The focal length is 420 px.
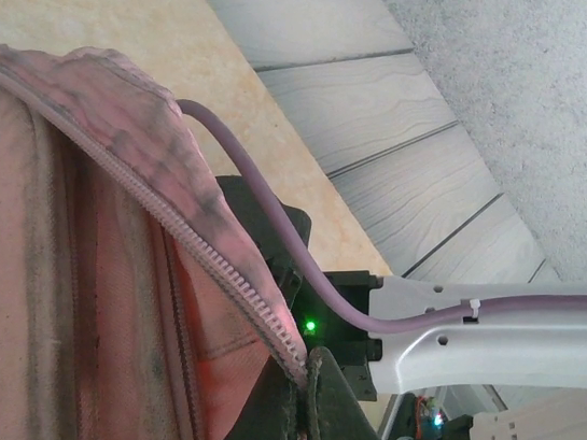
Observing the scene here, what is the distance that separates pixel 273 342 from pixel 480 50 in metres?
0.61

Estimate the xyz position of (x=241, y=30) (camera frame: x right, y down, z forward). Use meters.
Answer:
(-0.082, -0.302, 0.676)

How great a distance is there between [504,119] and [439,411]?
43.4 centimetres

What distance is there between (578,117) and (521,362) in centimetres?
46.8

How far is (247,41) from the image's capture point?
0.68 meters

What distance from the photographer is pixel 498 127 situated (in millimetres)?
604

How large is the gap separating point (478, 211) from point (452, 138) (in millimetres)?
124

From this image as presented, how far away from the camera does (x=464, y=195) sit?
0.67 metres

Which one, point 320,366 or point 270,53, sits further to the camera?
point 270,53

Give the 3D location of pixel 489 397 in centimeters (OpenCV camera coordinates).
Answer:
(35.2, 31.9, 74.7)

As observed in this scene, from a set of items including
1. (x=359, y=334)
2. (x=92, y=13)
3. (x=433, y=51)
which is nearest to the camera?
(x=359, y=334)

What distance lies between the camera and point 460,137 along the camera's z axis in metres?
0.64

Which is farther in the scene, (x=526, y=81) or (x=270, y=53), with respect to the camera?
(x=270, y=53)

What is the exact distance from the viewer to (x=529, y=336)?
20.0cm

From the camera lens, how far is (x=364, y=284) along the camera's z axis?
0.769 feet

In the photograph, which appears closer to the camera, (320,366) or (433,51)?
(320,366)

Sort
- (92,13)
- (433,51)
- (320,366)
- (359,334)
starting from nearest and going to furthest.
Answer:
(320,366)
(359,334)
(92,13)
(433,51)

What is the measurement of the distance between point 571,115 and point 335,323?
0.51 meters

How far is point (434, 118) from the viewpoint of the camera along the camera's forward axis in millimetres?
646

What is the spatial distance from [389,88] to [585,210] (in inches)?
12.88

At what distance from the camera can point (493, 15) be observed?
1.797 feet

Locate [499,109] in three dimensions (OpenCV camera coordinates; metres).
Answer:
(0.288, -0.155, 0.592)

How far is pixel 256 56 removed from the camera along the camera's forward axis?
0.69 meters
